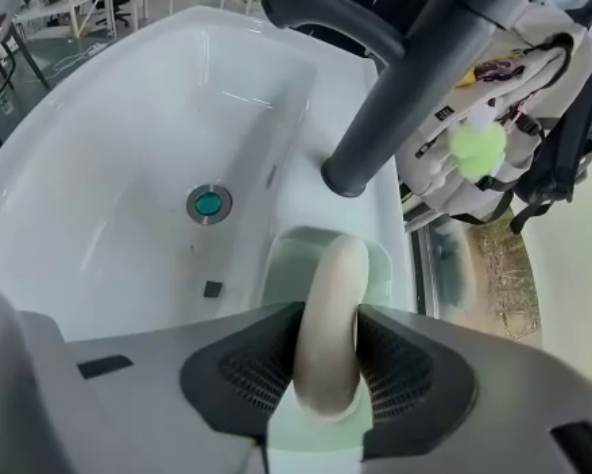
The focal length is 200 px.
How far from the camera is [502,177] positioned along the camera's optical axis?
0.226m

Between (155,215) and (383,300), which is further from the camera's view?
(155,215)

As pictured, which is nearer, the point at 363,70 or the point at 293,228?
the point at 293,228

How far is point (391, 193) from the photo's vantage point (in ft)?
0.594

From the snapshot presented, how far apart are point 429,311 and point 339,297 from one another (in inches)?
40.65

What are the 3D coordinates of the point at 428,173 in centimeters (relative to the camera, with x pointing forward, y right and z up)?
(28.8, 22.4, 10.5)

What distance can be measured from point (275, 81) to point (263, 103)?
47 millimetres

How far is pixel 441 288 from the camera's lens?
0.911 meters

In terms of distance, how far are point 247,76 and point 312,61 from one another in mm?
125

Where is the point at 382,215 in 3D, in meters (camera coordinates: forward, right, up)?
(0.173, 0.078, 0.019)

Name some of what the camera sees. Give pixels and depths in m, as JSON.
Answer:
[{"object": "dark grey lever tap", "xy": [405, 73], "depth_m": 0.076}]

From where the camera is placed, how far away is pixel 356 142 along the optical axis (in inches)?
5.15

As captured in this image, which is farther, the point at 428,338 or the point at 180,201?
the point at 180,201

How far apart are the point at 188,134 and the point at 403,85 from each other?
1.069 ft

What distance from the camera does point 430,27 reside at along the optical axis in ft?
0.173

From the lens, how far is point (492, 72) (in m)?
0.177

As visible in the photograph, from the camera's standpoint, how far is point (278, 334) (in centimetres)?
9.4

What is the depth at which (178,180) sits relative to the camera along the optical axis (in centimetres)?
27.3
